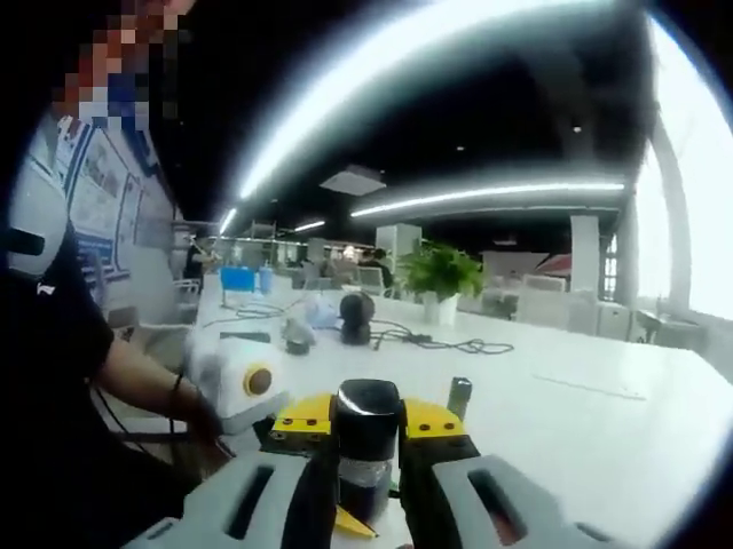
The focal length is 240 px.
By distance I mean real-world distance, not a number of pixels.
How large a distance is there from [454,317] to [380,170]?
338.6cm

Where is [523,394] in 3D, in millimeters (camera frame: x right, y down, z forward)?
(268, 206, 352)

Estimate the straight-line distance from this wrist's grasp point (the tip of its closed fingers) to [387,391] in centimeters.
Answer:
2.3

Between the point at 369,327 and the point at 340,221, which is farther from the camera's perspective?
the point at 340,221

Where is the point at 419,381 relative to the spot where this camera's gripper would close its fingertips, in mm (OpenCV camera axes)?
(67, 131, 295)

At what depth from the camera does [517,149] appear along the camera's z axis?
242.8 centimetres

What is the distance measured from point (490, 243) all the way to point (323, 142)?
400.4cm

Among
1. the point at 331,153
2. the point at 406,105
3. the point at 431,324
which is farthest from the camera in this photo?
the point at 331,153

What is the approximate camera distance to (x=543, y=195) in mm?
3428

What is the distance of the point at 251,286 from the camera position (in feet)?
4.193

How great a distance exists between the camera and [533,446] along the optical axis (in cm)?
20.4

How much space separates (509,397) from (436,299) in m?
0.570

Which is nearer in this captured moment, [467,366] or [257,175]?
[467,366]

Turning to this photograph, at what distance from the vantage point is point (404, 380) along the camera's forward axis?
0.426m

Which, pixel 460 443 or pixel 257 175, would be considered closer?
pixel 460 443

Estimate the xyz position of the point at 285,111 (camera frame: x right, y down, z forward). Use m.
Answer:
(-1.034, -1.916, 2.074)

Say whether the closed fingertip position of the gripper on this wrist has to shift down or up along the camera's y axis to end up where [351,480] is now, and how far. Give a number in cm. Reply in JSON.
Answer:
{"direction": "down", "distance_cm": 4.6}

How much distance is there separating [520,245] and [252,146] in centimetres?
528.8

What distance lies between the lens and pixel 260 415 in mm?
155

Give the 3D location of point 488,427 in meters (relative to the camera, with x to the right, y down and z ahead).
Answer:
(0.153, 0.202, 0.266)

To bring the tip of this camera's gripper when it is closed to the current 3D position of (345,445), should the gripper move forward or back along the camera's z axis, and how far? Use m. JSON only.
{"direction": "back", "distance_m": 0.040}

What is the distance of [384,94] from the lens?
6.208ft

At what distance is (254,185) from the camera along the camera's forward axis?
162.99 inches

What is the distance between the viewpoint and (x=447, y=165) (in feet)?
10.682

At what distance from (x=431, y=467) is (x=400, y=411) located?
41 millimetres

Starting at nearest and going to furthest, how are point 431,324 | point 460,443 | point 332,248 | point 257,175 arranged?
point 460,443 < point 431,324 < point 257,175 < point 332,248

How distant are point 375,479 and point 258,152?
3961mm
